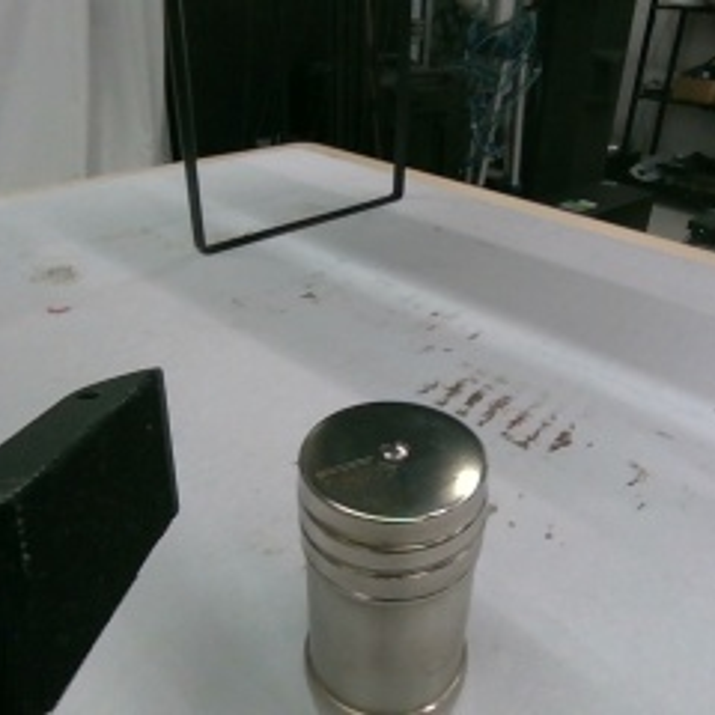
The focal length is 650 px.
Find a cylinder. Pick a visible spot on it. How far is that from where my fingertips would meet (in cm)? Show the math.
Where the fingertips would meet: pixel (461, 393), depth ≈ 11.2 cm
Cylinder: pixel (391, 463), depth ≈ 13.6 cm
Ahead = object depth - fingertip depth = 13.6 - 11.2 = 2.4 cm
Right of the fingertips ≈ -1.3 cm
Down from the fingertips ≈ 1.6 cm
Straight-line distance = sqrt(ahead^2 + right^2 + down^2) = sqrt(2.4^2 + (-1.3)^2 + 1.6^2) = 3.2 cm
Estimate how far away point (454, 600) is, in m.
0.142
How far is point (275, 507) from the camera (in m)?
0.233
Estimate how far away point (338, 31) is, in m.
1.365
